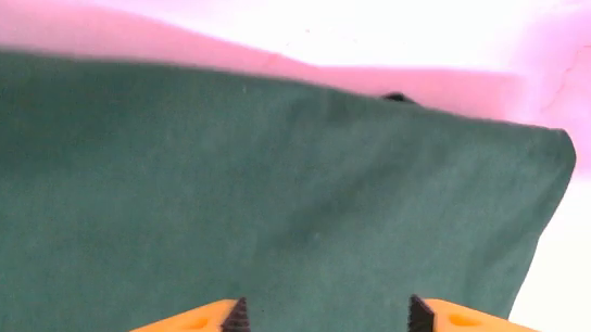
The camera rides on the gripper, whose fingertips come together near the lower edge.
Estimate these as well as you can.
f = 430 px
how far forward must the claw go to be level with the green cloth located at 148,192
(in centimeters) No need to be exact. Close to 7 cm.
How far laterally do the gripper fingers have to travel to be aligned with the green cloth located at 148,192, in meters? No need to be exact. About 0.07 m to the left.
